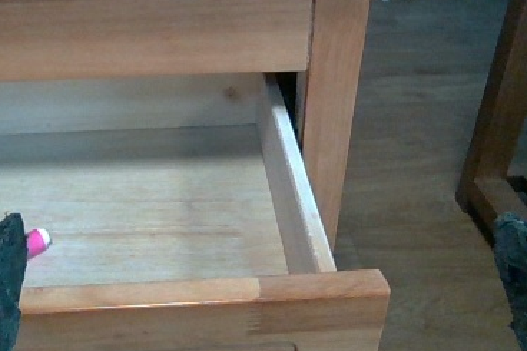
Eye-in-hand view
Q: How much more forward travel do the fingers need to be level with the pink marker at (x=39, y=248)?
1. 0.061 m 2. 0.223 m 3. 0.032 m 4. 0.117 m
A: 2. 0.223 m
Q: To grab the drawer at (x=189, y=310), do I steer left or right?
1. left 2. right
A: 1. left
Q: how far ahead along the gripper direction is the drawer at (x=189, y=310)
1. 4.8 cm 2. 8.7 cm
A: 2. 8.7 cm
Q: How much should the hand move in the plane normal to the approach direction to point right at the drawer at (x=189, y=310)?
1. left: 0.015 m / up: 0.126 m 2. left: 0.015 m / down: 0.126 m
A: 2. left: 0.015 m / down: 0.126 m
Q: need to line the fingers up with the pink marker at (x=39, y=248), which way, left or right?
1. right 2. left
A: 2. left
